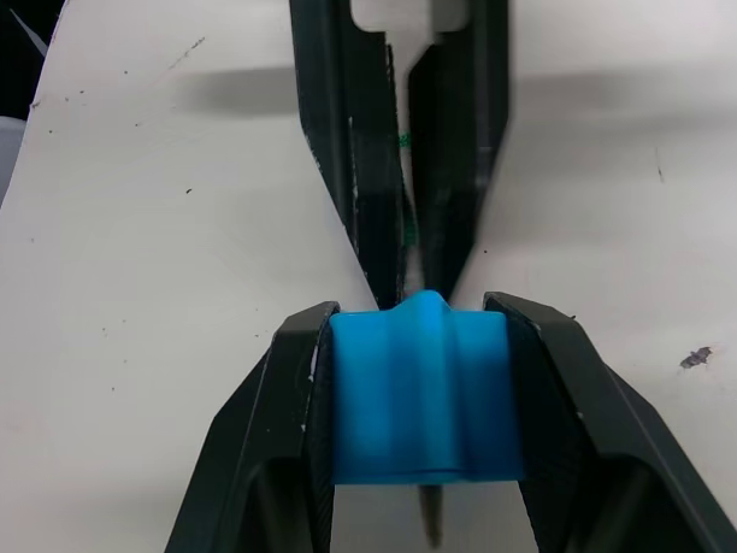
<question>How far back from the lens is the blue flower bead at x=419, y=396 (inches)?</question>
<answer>around 2.9 in</answer>
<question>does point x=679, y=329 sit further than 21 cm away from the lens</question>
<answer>no</answer>
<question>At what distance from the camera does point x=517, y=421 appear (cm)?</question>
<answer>around 7.5 cm</answer>
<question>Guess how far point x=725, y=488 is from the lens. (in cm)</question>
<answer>around 8.7 cm</answer>
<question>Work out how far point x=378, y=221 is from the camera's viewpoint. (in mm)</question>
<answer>around 84 mm</answer>
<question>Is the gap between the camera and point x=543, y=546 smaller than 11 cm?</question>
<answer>yes</answer>
